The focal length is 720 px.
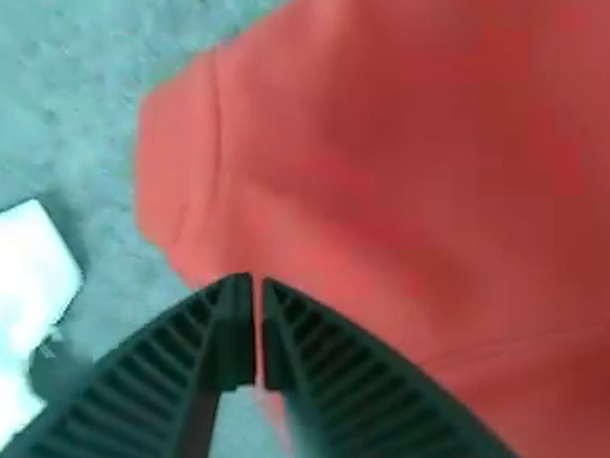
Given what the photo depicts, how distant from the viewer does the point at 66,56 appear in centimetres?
26.3

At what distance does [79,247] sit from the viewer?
0.834ft

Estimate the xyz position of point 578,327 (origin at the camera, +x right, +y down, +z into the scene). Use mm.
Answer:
(80, 29, 216)

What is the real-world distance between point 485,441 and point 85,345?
0.614 feet

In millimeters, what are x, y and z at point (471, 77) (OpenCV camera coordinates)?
(54, -49, 231)

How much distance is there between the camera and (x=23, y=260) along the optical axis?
0.783ft

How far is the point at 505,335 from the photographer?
22.0cm

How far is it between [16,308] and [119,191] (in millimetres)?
51

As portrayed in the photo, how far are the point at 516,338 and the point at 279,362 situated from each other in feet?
0.403

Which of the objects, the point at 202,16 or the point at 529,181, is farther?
the point at 202,16

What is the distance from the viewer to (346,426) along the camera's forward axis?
0.095 m

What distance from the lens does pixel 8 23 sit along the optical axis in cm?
26.9

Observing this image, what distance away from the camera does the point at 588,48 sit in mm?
224

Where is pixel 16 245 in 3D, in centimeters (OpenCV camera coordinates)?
(-9.6, 0.5, 24.0)

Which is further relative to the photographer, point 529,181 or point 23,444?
point 529,181

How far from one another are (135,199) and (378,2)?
10.7 cm

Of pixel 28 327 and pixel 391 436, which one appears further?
pixel 28 327

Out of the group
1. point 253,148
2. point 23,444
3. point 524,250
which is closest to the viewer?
point 23,444

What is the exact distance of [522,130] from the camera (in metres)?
0.226

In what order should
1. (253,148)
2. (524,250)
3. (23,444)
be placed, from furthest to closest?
(253,148), (524,250), (23,444)

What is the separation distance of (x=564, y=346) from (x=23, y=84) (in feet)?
0.680

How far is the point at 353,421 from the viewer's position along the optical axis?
9.6 centimetres
